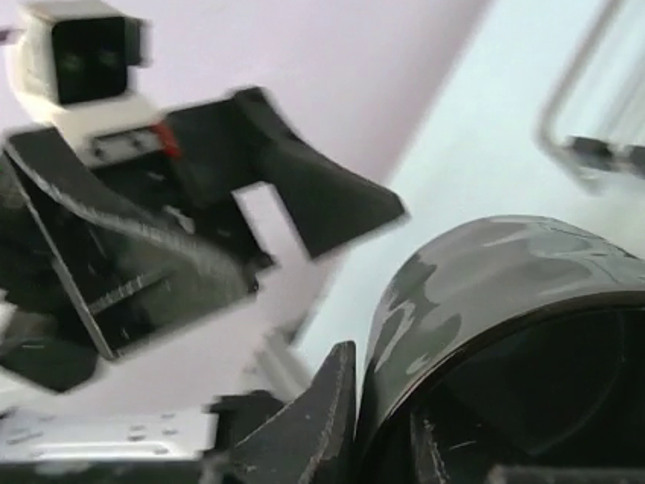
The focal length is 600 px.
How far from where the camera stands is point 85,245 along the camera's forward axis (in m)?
0.255

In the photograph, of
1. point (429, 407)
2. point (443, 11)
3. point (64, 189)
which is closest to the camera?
point (429, 407)

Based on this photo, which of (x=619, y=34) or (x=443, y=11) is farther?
(x=443, y=11)

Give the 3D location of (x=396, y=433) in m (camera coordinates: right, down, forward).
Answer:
(0.013, 0.034, 0.102)

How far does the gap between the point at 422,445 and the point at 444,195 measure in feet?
2.022

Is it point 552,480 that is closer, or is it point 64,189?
point 552,480

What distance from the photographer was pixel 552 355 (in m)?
0.175

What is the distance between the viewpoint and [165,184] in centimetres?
31.4

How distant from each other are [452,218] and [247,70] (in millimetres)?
327

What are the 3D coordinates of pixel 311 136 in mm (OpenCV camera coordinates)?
(-13, -142, 829)

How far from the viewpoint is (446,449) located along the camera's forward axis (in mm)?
79

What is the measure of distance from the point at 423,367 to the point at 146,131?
245 mm

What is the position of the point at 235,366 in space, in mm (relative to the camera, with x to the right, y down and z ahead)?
(-127, 184, 884)

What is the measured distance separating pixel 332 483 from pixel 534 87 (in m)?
0.632

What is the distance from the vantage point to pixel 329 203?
29.8 centimetres

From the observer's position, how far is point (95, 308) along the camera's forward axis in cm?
24.8

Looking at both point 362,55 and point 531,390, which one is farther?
point 362,55

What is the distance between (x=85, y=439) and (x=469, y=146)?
49.5 centimetres

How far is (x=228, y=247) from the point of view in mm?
320

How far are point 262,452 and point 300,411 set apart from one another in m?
0.018

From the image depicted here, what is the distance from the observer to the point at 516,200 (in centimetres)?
57.7

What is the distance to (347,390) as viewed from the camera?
4.26 inches

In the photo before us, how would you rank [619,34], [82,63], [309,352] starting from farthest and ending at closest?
[309,352] → [619,34] → [82,63]
